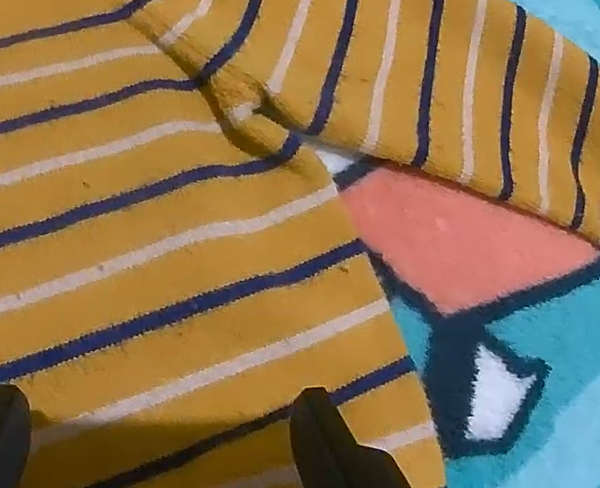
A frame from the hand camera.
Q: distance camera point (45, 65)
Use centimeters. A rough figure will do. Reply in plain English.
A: The distance between the lens and point (45, 65) is 18cm.
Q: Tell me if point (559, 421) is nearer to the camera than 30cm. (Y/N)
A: Y
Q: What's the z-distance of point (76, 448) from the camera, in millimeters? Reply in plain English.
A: The distance between the lens and point (76, 448) is 135mm.
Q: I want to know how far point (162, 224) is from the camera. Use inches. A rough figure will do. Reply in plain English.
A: From the viewpoint of this photo, point (162, 224) is 7in away.
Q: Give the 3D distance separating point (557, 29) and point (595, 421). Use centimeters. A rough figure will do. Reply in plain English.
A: The straight-line distance between point (557, 29) and point (595, 421) is 22cm.
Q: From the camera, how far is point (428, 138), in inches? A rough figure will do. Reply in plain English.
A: Measured from the camera, point (428, 138) is 9in away.
